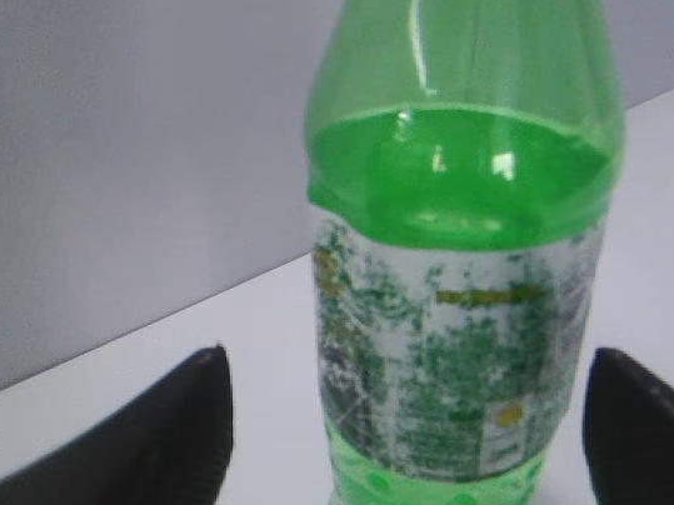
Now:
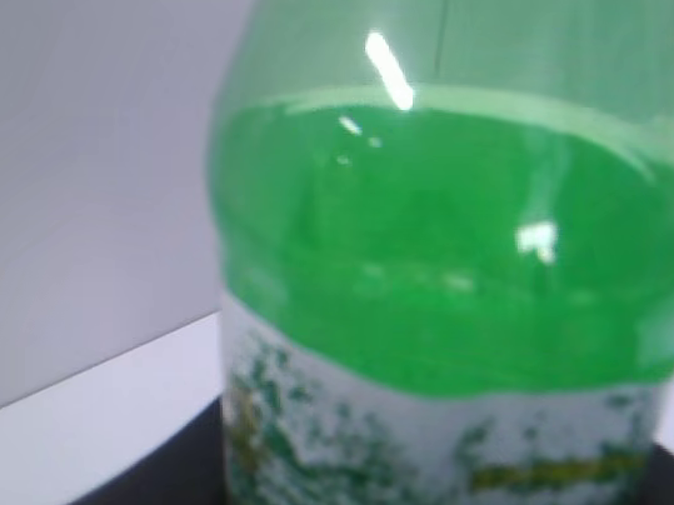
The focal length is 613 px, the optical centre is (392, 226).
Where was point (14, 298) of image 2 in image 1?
[97, 241]
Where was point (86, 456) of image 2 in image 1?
hidden
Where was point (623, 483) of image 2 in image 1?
on the gripper
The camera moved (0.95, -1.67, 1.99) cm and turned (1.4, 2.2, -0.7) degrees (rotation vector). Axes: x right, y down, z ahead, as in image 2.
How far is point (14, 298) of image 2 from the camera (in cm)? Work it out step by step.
Same point in image 1: (97, 241)
Lens distortion: small
Corrected for the turn = (97, 241) rotated by (-1.4, -2.2, 0.7) degrees = (67, 253)
Shift in x = 67 - 14 = 53 px
Pixels from centre = 67 - 392 = -325 px
Depth = (focal length * move right - pixels from centre * move ahead) / shift = (613 * 0.95 - (-325) * 1.99) / 53 = (582.35 - (-646.75)) / 53 = 1229.1 / 53 = 23.2 cm
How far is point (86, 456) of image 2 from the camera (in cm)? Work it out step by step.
Same point in image 1: hidden, so can't triangulate
Depth by eye: about 24.0 cm
